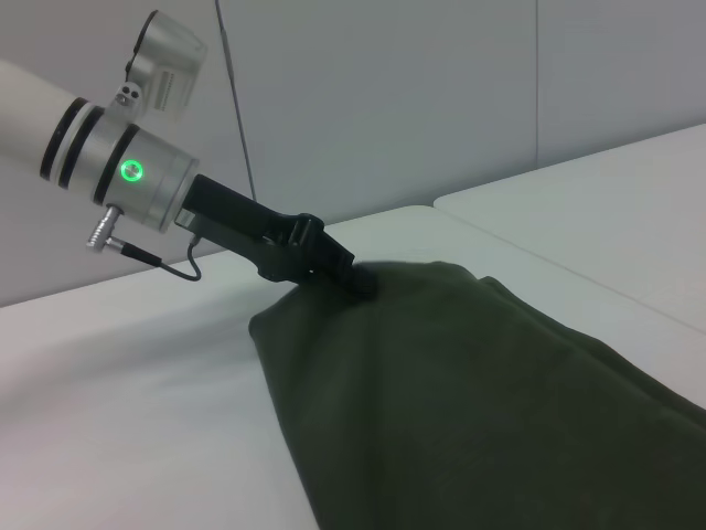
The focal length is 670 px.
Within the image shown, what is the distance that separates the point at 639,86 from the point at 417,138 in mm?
345

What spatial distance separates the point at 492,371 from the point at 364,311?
0.429ft

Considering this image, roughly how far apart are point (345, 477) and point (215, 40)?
0.48 metres

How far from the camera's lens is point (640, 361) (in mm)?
452

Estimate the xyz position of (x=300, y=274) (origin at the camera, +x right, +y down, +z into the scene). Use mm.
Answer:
(-47, 6, 532)

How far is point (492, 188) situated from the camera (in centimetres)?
84.0

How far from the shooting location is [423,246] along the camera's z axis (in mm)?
692

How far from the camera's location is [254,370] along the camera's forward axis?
1.649ft

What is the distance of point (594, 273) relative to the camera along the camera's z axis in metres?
0.59

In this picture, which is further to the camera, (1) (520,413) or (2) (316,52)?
(2) (316,52)

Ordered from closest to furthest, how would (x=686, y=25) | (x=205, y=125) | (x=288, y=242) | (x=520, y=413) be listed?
(x=520, y=413) → (x=288, y=242) → (x=205, y=125) → (x=686, y=25)

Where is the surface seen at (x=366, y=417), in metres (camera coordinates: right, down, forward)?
(0.005, 0.095, 0.420)

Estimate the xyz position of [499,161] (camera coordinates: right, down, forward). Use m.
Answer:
(0.182, -0.138, 0.874)

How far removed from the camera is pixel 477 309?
1.745ft

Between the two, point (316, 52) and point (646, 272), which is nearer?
point (646, 272)

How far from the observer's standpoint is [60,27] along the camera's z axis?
0.61m

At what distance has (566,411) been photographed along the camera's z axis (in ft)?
1.34

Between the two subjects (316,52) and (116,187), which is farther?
(316,52)

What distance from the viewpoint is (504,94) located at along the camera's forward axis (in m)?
0.84

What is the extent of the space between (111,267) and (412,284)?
328 mm

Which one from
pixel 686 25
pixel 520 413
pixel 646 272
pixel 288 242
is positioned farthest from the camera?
pixel 686 25

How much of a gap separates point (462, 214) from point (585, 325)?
11.24 inches

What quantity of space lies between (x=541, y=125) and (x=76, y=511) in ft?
2.35
